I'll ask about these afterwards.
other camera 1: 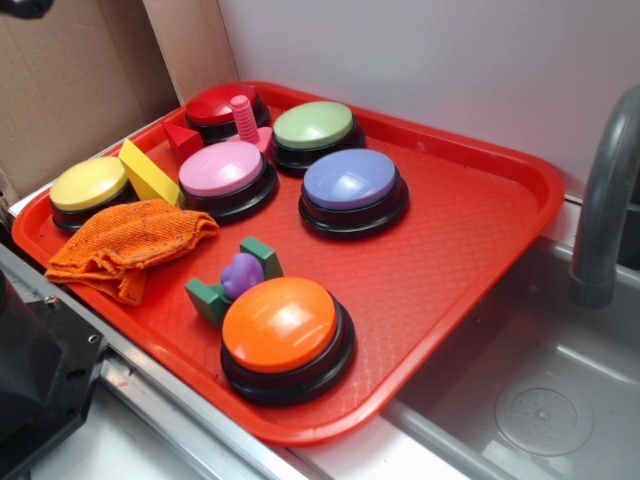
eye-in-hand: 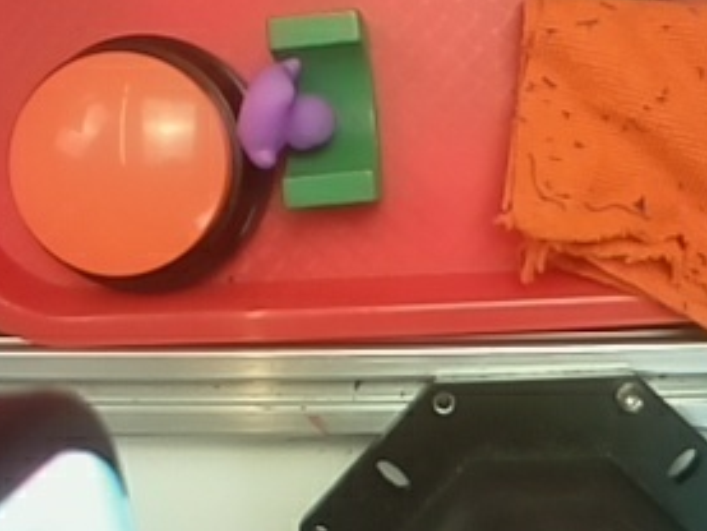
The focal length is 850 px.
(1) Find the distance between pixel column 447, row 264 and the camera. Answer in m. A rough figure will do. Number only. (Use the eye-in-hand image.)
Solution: 0.29
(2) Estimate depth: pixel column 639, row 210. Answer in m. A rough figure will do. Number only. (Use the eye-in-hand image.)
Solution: 0.26
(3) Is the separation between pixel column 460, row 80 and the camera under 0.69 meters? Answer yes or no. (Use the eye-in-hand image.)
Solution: Yes.
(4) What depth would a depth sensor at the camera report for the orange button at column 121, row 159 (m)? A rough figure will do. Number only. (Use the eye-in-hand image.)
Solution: 0.26
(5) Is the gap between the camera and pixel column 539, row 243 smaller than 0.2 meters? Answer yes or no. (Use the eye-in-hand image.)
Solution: No.
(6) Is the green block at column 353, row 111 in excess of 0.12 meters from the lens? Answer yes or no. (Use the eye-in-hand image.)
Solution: Yes.
